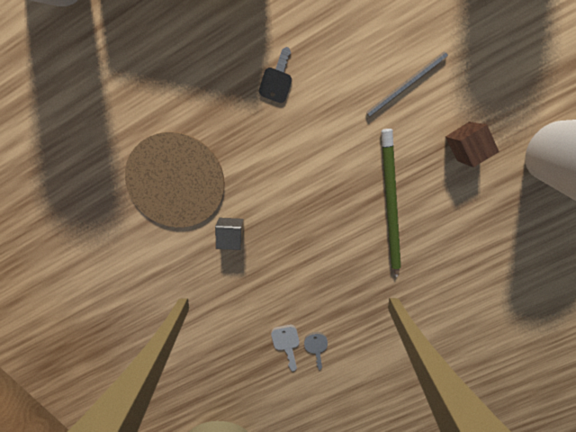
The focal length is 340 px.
Looking through the camera, the key near (276, 79) is about 0.28 meters away.
The block near (472, 143) lies at roughly 0.28 meters from the camera.
The segment joining the coaster near (175, 179) and the cube near (229, 234) has a length of 0.07 meters.
The estimated distance from the surface at (487, 243) to the pen near (391, 198) is 0.12 meters.
From where the picture was taken, the coaster near (175, 179) is about 0.31 meters away.
Of the two, the surface at (28, 123) and the surface at (487, 243), the farther is the surface at (487, 243).
